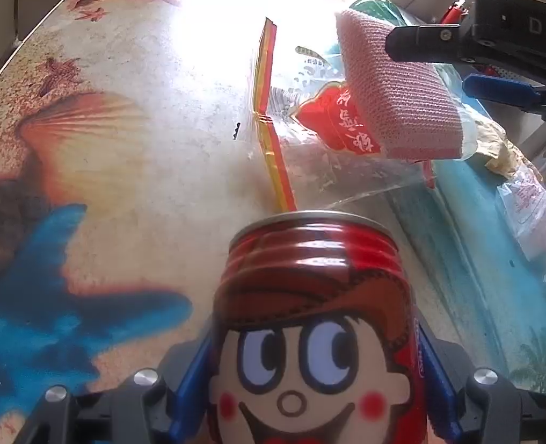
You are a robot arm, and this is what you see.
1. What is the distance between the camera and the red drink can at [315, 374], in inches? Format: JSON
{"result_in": 2.8}
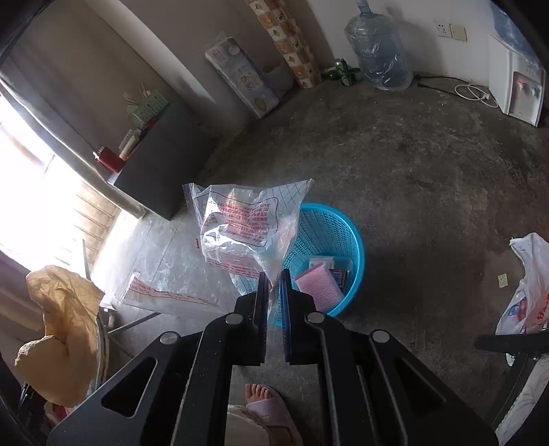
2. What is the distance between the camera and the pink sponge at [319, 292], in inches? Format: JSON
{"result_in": 17.0}
